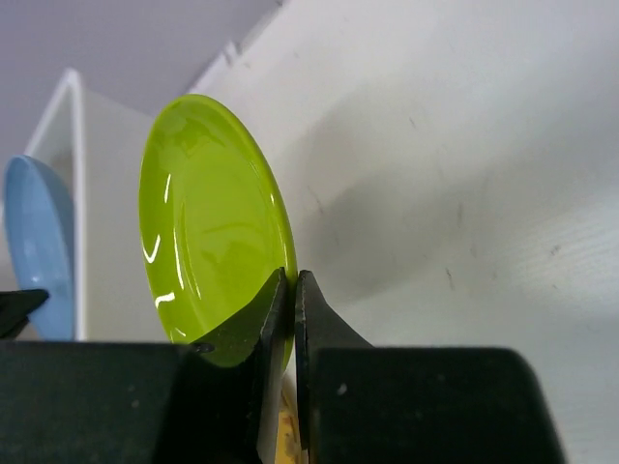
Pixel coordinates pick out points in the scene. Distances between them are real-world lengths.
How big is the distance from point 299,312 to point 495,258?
179 millimetres

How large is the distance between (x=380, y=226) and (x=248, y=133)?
167 millimetres

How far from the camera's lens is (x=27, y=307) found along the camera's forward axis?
0.42 metres

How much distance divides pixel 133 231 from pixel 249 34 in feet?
0.95

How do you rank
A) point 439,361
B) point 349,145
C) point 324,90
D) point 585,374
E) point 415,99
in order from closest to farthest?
point 439,361 < point 585,374 < point 415,99 < point 349,145 < point 324,90

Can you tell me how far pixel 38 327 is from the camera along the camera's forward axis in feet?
1.35

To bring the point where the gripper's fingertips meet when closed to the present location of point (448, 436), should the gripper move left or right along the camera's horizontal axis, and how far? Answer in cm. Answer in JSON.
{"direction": "right", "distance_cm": 1.7}

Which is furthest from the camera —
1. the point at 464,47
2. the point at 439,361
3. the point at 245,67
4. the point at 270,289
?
the point at 245,67

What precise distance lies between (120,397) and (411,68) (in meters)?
0.31

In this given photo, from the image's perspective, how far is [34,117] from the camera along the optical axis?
494 millimetres

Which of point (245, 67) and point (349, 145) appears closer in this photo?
point (349, 145)

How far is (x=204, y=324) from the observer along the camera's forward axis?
0.721 ft

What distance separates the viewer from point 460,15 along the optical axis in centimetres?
26.7

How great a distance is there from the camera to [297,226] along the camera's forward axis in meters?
0.36

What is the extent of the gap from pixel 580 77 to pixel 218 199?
0.22 meters

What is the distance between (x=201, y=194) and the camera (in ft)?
0.69

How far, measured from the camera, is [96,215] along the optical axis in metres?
0.27

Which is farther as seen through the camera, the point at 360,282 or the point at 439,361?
the point at 360,282

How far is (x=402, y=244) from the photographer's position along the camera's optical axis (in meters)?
0.28

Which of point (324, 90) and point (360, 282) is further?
point (324, 90)

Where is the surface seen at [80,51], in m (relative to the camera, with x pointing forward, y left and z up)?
(0.425, 0.260, 0.211)

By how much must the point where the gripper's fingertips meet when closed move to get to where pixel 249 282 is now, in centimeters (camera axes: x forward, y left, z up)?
(3.9, 2.4, -0.6)

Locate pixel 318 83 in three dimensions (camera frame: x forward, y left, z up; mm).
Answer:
(358, -8, 146)

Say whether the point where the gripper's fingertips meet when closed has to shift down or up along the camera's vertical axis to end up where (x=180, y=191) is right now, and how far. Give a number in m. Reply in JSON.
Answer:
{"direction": "up", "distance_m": 0.044}

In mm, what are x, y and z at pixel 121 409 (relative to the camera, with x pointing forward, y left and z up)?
(30, 15, -14)

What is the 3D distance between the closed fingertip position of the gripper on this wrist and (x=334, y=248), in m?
0.18

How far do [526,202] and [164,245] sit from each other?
22.3cm
